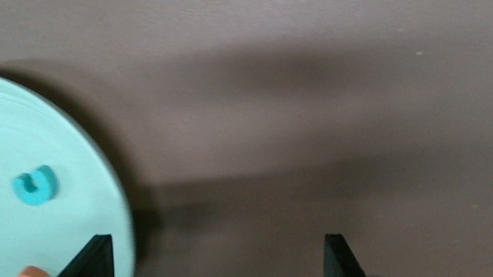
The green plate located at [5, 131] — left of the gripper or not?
Yep.

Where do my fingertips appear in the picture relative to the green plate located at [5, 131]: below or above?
Below.

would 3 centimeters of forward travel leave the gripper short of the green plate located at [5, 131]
Yep.

